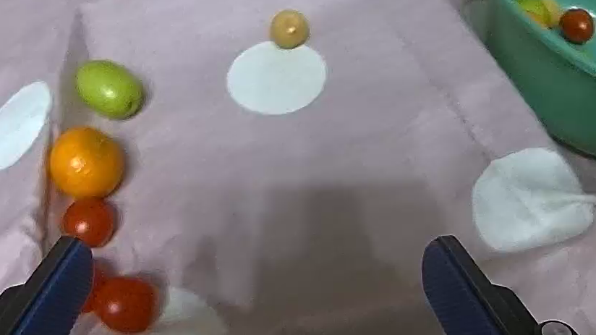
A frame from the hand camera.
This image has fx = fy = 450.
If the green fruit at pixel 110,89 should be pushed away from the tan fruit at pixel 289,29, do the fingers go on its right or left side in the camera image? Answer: right
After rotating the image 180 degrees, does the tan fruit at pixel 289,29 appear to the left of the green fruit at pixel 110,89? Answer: yes
